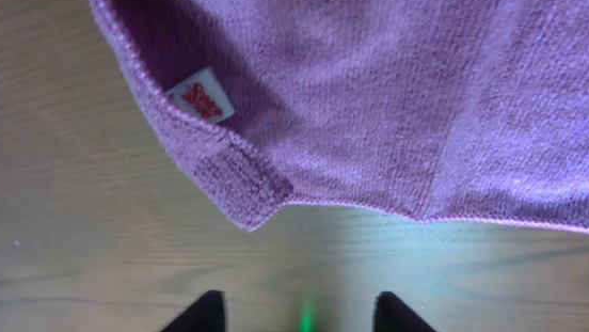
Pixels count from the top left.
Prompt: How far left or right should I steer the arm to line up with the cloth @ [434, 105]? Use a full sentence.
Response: The arm's lateral step to align the jaws with the cloth @ [434, 105] is 4.9 cm right.

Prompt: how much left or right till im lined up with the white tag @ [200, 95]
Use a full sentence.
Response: Centering the tool tip on the white tag @ [200, 95] calls for a sideways translation of 3.4 cm left.

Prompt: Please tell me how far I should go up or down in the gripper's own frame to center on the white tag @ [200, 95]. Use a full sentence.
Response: Relative to where the jaws point in the wrist view, the white tag @ [200, 95] is 4.6 cm up.

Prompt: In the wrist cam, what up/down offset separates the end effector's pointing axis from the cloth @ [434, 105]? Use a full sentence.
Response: In the gripper's frame, the cloth @ [434, 105] sits relative to its pointing line, up or down, at 4.4 cm up.

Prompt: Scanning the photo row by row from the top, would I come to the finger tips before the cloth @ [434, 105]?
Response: No.

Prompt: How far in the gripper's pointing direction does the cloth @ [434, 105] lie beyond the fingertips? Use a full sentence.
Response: Moving straight along its axis, the tool tip reaches the level of the cloth @ [434, 105] after 4.9 cm.

